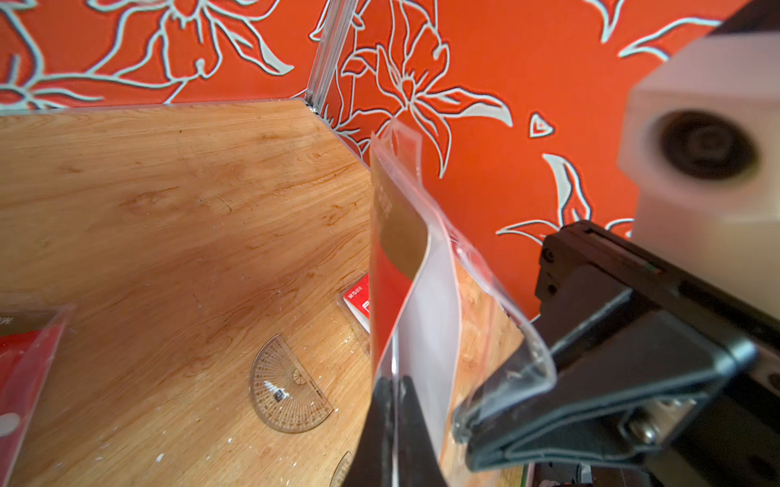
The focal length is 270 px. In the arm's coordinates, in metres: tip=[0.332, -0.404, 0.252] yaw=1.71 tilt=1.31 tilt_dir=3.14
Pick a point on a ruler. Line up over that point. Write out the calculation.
Ruler: at (291, 404)
Spot straight below the gripper: (271, 477)
Offset right in the picture ≈ 0.002 m
Offset up in the picture ≈ 0.053 m
Picture right, in the arm's axes = (cos(yaw), sin(yaw)) = (cos(1.71), sin(1.71)) = (-0.139, 0.990)
Picture up, in the arm's axes = (-sin(yaw), cos(yaw)) = (-0.990, -0.139)
Move = offset right × picture right + offset up × picture up = 0.002 × (-0.139, 0.990) + 0.053 × (-0.990, -0.139) = (-0.053, -0.005) m
Target = tip + move = (0.332, -0.404) + (-0.053, -0.005) = (0.279, -0.409) m
Distance to move = √((-0.053)² + (-0.005)²) = 0.053 m
Already lined up (within 0.02 m)? 0.053 ≥ 0.02, so no
